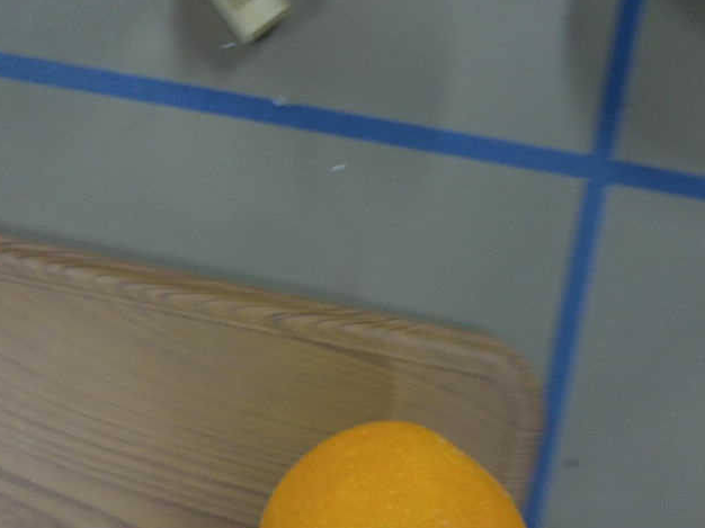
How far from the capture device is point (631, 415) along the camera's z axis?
0.222 m

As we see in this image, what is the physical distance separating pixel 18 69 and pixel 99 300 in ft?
0.339

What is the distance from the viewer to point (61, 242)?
21.6 centimetres

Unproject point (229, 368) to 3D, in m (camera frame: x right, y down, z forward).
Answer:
(-0.048, 0.041, 0.204)

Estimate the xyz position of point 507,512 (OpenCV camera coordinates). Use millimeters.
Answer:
(41, 66, 138)

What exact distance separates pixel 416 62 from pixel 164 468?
19.3cm

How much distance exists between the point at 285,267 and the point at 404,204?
0.185 ft

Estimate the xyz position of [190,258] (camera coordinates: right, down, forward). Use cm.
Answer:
(-6.7, -0.2, 21.7)

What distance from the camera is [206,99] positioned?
0.711 feet

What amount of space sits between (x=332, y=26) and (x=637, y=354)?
0.189 metres

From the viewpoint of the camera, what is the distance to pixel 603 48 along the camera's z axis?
221mm

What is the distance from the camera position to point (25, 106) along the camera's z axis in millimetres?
215

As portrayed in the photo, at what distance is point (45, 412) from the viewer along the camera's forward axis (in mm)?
202

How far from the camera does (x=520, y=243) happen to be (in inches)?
8.68

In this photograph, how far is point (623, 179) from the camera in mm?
221

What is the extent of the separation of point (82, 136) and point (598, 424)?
24.8cm

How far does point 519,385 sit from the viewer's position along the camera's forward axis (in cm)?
20.8

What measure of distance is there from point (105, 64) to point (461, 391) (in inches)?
7.74

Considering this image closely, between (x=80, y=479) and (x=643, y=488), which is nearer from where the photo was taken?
(x=80, y=479)
